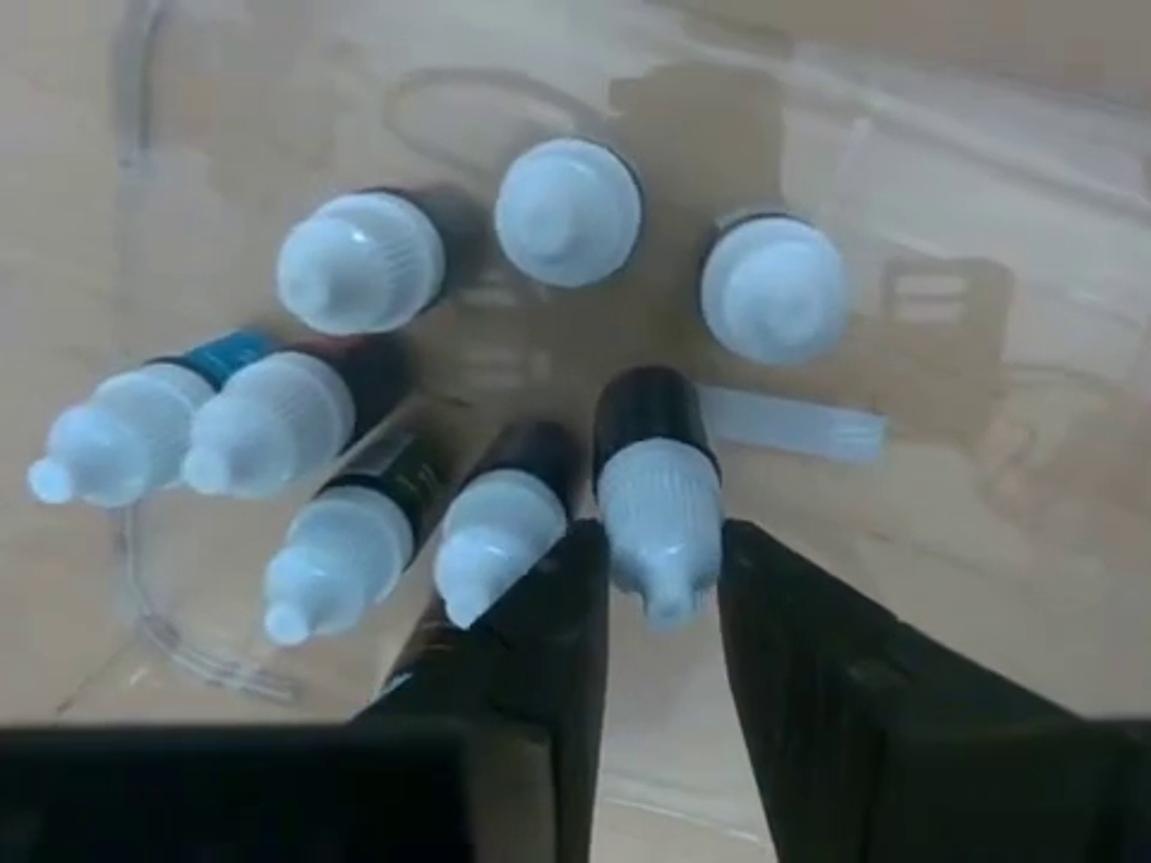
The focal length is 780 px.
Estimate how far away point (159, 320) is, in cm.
14.5
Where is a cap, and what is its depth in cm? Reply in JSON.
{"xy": [569, 192], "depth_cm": 8.8}
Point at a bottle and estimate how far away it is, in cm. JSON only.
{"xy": [655, 459], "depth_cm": 11.1}
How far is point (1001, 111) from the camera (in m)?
0.12
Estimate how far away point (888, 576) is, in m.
0.15
